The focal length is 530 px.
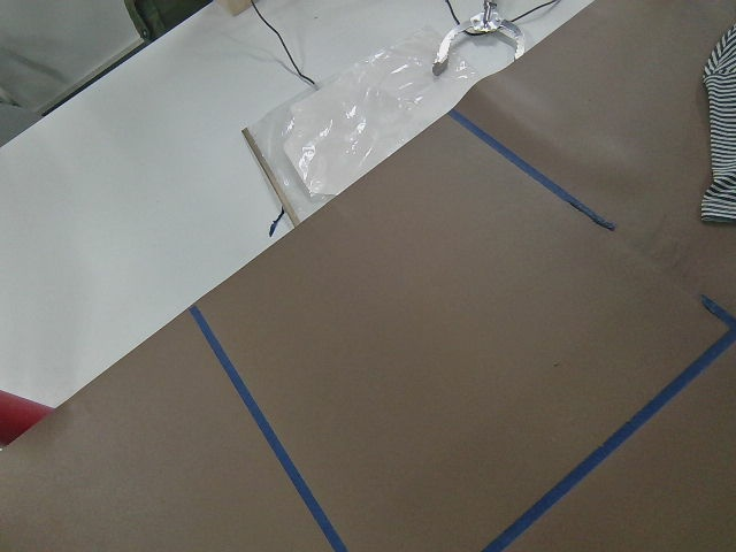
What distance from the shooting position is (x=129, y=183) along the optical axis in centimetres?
91.1

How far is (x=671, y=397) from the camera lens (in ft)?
1.543

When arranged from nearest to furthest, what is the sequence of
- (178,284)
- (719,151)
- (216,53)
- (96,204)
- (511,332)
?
(511,332) < (719,151) < (178,284) < (96,204) < (216,53)

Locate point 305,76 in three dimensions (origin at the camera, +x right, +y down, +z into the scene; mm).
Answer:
(-110, -353, 931)

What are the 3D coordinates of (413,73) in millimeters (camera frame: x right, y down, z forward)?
(73, -337, 873)

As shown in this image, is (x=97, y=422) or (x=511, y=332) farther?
(x=97, y=422)

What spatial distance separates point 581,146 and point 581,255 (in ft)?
0.469

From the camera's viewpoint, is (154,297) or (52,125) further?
(52,125)

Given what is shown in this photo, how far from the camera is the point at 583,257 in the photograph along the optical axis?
0.549 metres

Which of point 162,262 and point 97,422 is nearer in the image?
point 97,422

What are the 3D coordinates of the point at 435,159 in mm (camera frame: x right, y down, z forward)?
(81, -146, 651)

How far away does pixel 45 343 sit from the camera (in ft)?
2.608

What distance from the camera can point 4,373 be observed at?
30.93 inches

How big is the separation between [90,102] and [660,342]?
41.71 inches

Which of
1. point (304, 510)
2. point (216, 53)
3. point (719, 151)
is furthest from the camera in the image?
point (216, 53)

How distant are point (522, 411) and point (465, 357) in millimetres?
74

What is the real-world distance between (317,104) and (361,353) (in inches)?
19.72

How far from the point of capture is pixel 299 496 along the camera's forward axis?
0.506 meters

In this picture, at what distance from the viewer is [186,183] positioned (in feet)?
2.885

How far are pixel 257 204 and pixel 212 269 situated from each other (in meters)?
0.123

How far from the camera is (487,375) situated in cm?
51.7

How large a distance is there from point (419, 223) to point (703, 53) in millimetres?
396

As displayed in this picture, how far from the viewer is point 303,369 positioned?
565 mm
